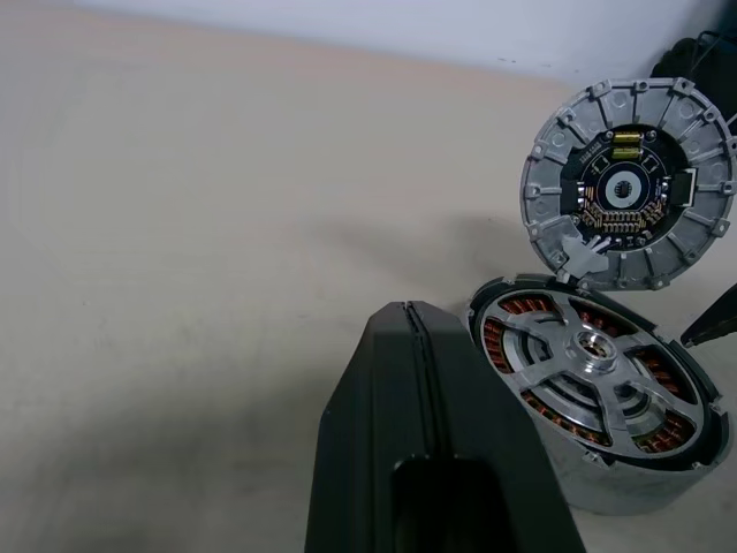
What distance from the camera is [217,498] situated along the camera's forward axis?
0.398 feet

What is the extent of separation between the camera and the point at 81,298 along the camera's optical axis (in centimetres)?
16.8

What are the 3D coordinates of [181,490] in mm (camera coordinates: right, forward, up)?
(-51, 121, -57)

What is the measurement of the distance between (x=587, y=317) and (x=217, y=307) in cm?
15.1

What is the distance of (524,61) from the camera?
30.24 inches

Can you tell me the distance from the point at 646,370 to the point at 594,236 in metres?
0.059

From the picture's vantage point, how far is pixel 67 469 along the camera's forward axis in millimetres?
120

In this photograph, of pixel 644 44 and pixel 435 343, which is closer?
pixel 435 343

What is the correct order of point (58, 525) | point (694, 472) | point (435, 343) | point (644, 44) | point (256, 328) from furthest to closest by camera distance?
point (644, 44), point (256, 328), point (694, 472), point (58, 525), point (435, 343)

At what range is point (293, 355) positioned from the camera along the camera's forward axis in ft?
0.547

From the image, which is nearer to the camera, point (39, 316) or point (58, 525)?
point (58, 525)

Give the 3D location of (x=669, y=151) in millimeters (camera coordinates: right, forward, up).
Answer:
(121, 181, 52)

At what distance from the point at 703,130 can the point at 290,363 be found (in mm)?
183

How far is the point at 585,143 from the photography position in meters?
0.184

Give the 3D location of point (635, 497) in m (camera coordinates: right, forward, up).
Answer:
(0.082, 0.139, -0.068)

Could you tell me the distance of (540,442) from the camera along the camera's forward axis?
0.210 ft

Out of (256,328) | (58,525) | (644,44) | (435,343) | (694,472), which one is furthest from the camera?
(644,44)

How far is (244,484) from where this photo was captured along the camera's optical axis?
0.126 m

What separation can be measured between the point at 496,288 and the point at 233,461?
0.120m

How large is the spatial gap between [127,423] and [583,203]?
189 mm

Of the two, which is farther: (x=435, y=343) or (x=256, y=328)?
(x=256, y=328)

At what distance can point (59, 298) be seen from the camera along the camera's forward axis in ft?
0.544

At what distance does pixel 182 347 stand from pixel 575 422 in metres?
0.134
